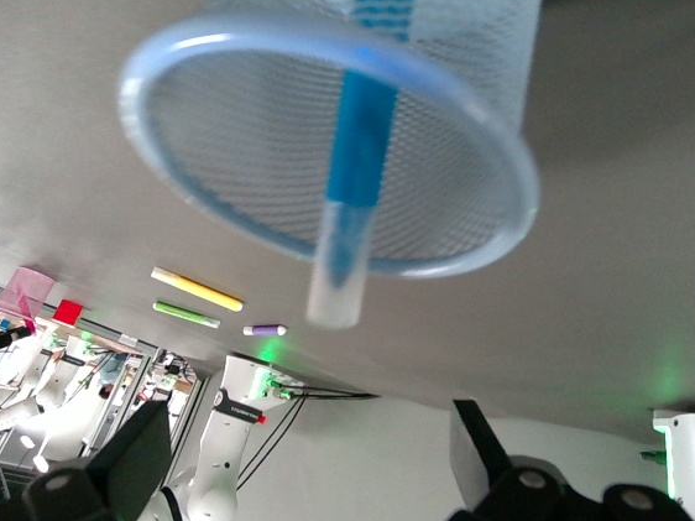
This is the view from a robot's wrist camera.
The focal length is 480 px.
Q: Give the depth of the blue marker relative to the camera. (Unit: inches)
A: The depth of the blue marker is 4.7 inches.
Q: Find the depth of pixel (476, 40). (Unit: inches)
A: Pixel (476, 40) lies at roughly 4.5 inches from the camera.
